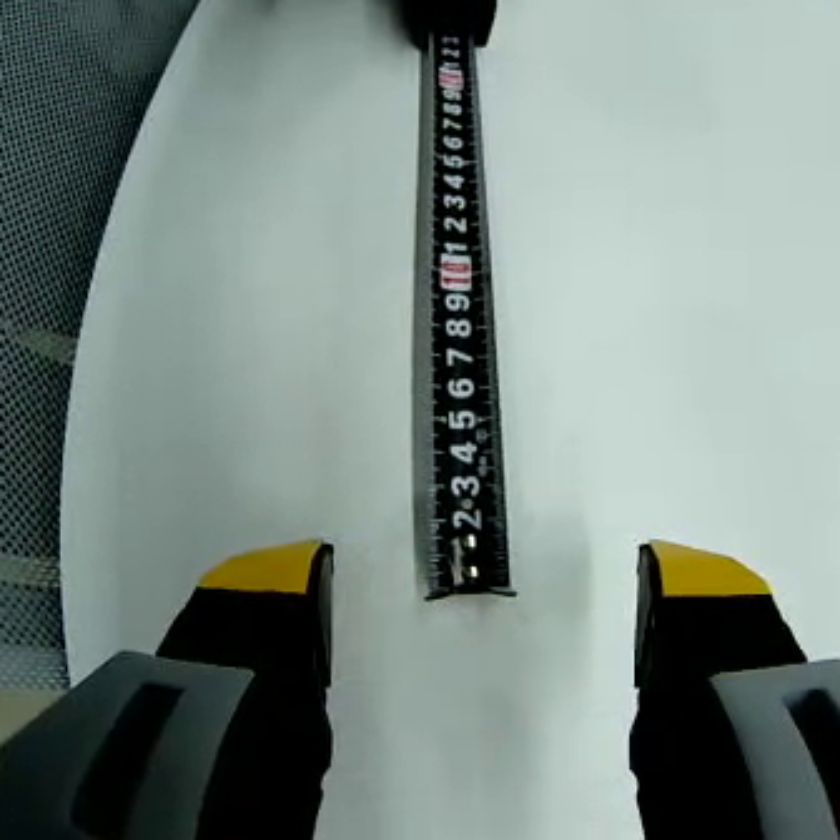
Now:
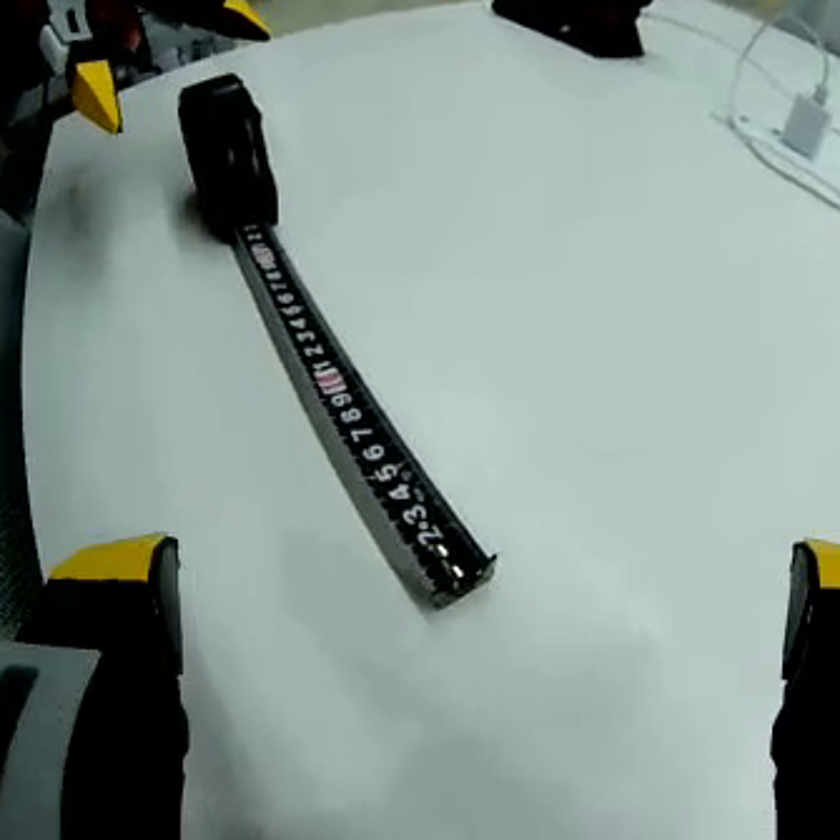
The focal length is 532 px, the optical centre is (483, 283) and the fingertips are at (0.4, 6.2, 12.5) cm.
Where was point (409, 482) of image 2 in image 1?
[480, 445]
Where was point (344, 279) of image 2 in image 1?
[526, 135]
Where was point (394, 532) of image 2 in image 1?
[432, 497]
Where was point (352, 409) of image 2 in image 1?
[463, 321]
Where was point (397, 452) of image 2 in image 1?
[485, 401]
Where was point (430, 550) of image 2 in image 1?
[456, 537]
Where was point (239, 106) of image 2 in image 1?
out of view
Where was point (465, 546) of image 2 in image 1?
[495, 552]
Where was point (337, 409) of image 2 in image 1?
[446, 314]
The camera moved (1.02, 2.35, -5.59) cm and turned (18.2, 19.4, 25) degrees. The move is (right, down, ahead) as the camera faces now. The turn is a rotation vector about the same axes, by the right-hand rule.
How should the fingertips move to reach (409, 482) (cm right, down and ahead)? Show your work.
In image 1: (480, 445)
Lens distortion: small
Corrected for the turn = (480, 445) rotated by (-18.2, -19.4, -25) degrees = (409, 690)
Shift in y = 690 - 482 = 208 px
Pixels from centre = 690 - 283 = 407 px
Depth = (focal length * move down - pixels from centre * move ahead) / shift = (532 * 2.35 - 407 * (-5.59)) / 208 = (1250.2 - (-2275.13)) / 208 = 3525.33 / 208 = 16.9 cm
Right of the camera: about -2.5 cm
Down from the camera: about 6.7 cm
Offset = (right, down, depth) - fingertips = (-2.5, 6.7, 16.9) - (0.4, 6.2, 12.5) = (-2.9, 0.5, 4.4) cm
Between the fingers? no
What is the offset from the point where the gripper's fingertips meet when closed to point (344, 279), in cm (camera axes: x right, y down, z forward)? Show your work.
In image 1: (526, 135)
Lens distortion: small
Corrected for the turn = (526, 135) rotated by (-18.2, -19.4, -25) degrees = (317, 337)
Shift in y = 337 - 279 = 58 px
Pixels from centre = 337 - 283 = 54 px
Depth = (focal length * move down - pixels from centre * move ahead) / shift = (532 * 2.35 - 54 * (-5.59)) / 58 = (1250.2 - (-301.86)) / 58 = 1552.06 / 58 = 26.8 cm
Right of the camera = (x - centre x) * depth / focal length = (344 - 483) * 26.8 / 532 = -7.0 cm
Down from the camera = (y - centre y) * depth / focal length = (279 - 283) * 26.8 / 532 = -0.2 cm
Offset = (right, down, depth) - fingertips = (-7.0, -0.2, 26.8) - (0.4, 6.2, 12.5) = (-7.4, -6.4, 14.3) cm
Between the fingers? no
